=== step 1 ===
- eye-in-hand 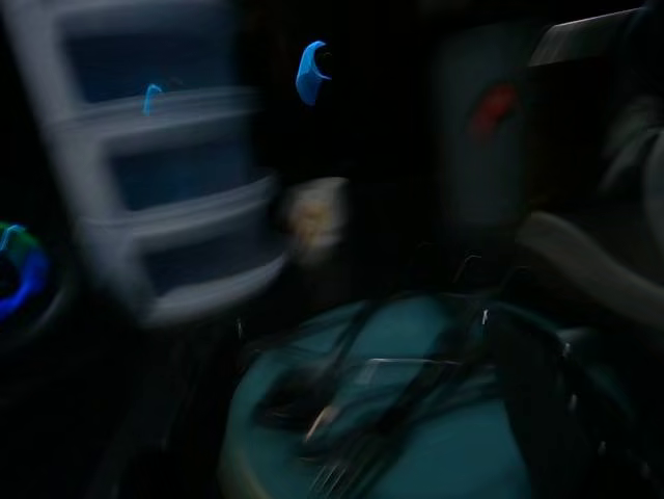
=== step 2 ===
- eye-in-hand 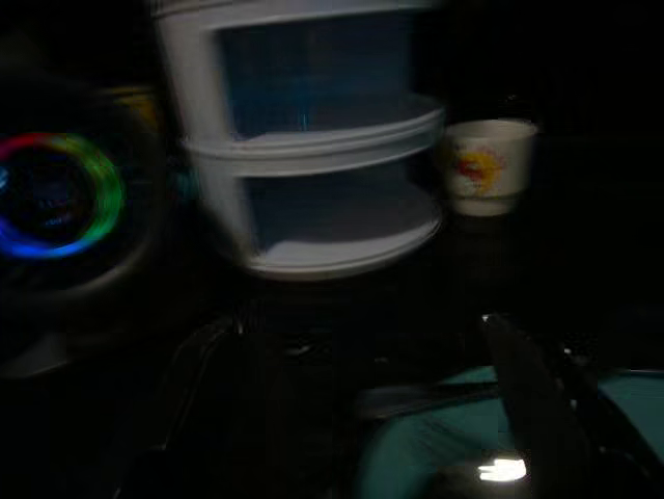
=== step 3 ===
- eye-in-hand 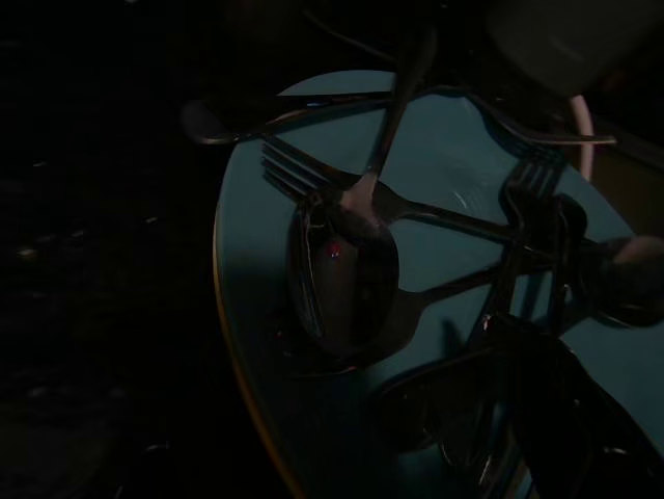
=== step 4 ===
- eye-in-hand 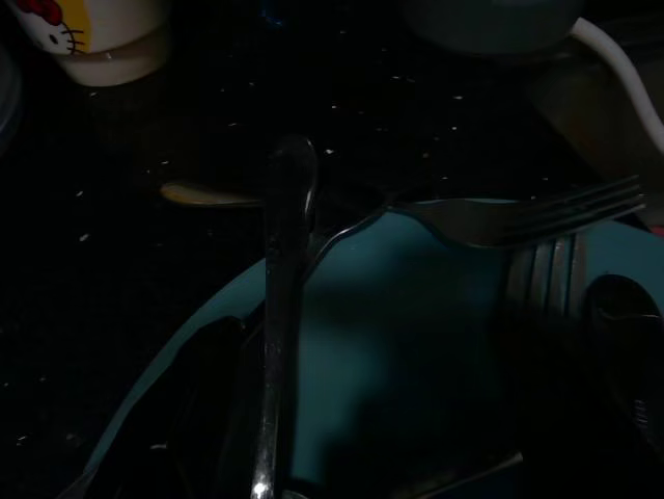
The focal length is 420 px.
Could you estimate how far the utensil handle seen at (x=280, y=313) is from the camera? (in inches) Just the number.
4.3

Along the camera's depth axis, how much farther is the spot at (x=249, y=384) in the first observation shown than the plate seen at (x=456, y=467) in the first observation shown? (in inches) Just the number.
2.9

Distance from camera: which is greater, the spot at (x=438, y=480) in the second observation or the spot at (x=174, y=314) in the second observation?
spot at (x=174, y=314) in the second observation

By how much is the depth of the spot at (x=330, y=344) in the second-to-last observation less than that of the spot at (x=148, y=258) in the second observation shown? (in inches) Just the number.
6.3

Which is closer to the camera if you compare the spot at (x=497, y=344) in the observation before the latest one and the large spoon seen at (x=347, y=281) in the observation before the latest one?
spot at (x=497, y=344) in the observation before the latest one

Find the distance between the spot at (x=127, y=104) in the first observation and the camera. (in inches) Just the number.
15.3

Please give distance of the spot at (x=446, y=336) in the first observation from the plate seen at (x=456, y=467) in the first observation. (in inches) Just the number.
4.4

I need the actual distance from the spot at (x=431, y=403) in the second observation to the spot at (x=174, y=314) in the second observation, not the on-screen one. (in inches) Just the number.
7.8

